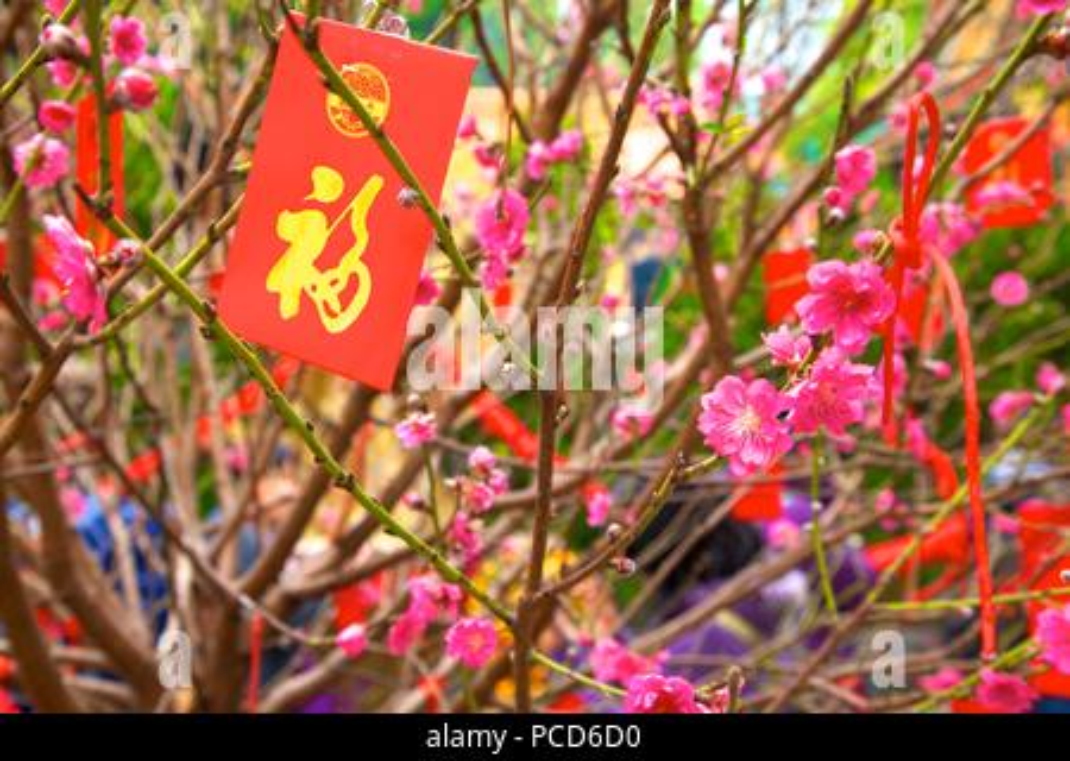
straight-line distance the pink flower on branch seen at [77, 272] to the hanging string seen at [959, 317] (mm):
289
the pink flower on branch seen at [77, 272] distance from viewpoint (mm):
638
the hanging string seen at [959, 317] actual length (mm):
175
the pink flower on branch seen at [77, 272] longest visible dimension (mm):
41
